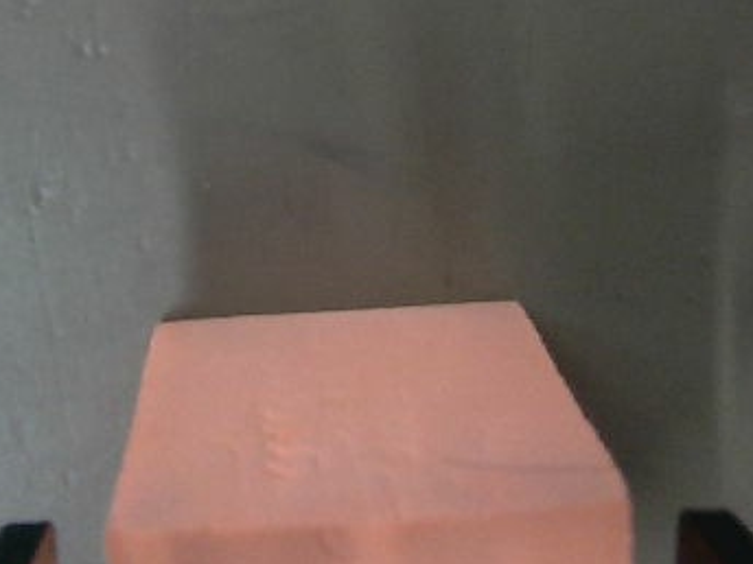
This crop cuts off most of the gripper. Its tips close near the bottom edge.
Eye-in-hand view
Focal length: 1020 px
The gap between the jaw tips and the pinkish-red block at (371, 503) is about 4.7 cm.
